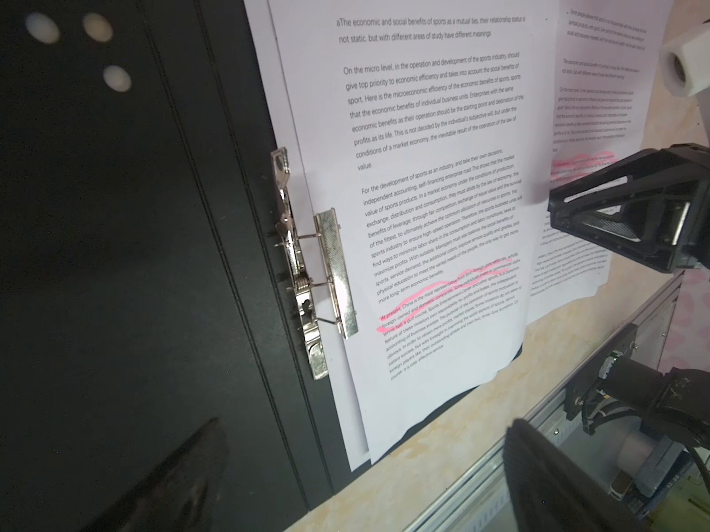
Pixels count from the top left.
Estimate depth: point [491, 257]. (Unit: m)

Looks like 0.252 meters.

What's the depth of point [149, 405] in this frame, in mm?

Depth: 151 millimeters.

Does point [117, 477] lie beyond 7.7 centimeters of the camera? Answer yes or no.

yes

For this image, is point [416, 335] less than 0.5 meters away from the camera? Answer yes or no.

yes

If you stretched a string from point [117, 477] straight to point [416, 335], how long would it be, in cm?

They're about 18.9 centimeters apart.

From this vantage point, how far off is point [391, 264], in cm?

About 20.1 centimeters from the camera.

